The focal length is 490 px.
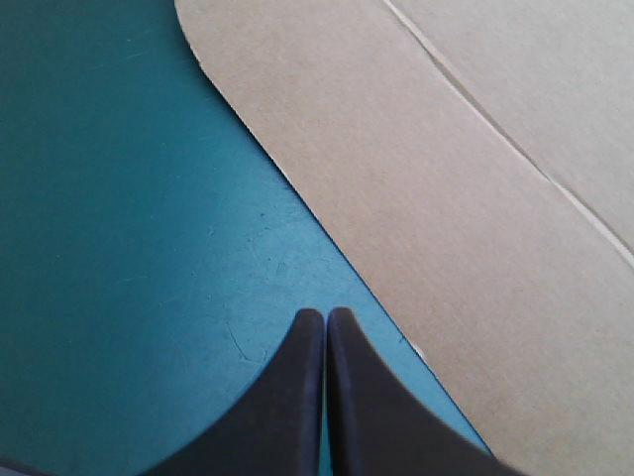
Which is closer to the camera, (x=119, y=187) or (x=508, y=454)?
(x=508, y=454)

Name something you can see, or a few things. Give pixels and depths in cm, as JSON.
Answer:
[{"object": "box", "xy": [446, 197], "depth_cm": 26.2}]

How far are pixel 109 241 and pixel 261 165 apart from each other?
0.283ft

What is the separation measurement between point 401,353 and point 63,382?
156 millimetres

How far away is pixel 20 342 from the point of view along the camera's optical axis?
0.231 metres

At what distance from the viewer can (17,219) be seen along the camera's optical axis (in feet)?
0.824

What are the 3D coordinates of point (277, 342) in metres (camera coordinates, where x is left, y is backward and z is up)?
(0.018, -0.233, -0.061)

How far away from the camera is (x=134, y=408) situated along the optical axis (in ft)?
0.729

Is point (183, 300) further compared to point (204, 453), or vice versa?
point (183, 300)

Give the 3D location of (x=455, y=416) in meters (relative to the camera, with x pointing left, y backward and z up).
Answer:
(-0.063, -0.224, -0.092)

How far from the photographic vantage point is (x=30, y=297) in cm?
23.8

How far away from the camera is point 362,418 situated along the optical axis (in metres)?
0.073

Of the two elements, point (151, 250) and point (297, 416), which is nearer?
point (297, 416)

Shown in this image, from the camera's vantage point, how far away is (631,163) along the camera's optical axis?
0.269 m

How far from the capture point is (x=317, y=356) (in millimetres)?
94

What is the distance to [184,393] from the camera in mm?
225

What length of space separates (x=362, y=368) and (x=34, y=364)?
0.201 m

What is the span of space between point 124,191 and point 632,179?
0.271m
